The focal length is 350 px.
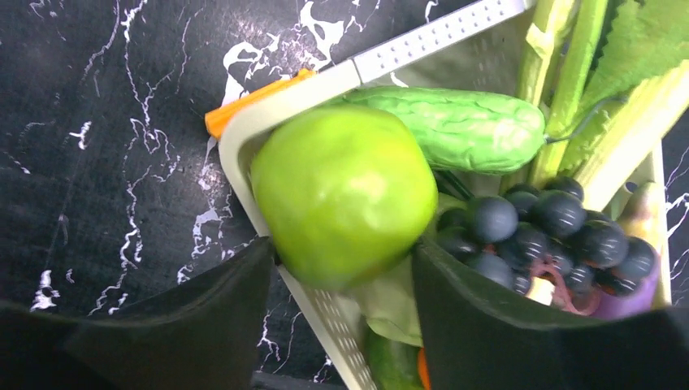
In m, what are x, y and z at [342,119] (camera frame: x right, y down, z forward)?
(-0.001, -0.028, 0.124)

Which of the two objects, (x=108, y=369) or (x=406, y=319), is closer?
(x=108, y=369)

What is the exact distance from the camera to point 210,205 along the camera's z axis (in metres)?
0.223

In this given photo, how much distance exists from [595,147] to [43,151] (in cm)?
28.4

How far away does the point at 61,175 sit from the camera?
0.648ft

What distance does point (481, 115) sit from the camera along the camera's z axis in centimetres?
15.8

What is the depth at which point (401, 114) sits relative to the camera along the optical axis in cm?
16.6

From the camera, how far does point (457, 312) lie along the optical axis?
0.088 metres

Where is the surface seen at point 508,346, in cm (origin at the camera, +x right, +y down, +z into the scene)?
(2.8, 2.6, 6.1)

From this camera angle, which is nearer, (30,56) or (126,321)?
(126,321)

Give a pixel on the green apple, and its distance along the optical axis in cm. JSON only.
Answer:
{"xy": [344, 196], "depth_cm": 11.4}

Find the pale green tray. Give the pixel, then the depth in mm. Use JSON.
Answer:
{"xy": [439, 36], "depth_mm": 144}

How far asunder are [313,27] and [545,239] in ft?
0.553

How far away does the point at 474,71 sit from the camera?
230 mm

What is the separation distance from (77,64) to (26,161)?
0.061m

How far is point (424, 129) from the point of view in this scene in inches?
6.46

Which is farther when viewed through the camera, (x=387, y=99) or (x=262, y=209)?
(x=387, y=99)

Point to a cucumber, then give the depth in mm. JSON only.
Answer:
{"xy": [455, 125], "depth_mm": 159}

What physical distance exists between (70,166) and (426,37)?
202 millimetres

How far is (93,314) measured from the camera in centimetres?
22.4
